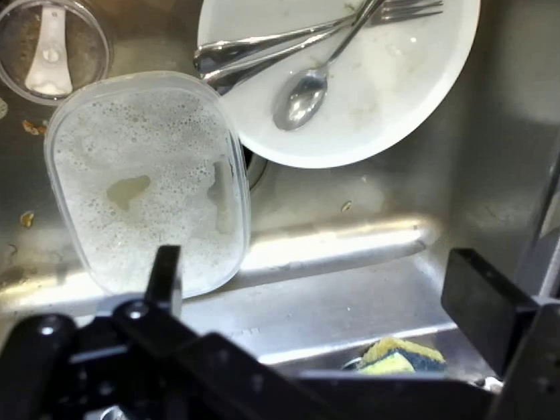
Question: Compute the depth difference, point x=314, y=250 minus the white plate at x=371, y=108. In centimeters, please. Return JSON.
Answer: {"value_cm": 6.9}

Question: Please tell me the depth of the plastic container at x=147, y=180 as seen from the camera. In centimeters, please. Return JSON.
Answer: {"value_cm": 38.7}

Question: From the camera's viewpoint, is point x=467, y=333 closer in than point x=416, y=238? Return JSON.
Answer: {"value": true}

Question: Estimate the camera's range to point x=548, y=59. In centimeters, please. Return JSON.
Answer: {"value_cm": 37.2}

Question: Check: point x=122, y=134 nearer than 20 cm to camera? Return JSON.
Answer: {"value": false}

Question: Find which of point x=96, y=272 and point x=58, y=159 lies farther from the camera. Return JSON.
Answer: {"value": "point x=96, y=272"}

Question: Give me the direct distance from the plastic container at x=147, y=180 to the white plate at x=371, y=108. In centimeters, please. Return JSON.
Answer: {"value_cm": 20.4}

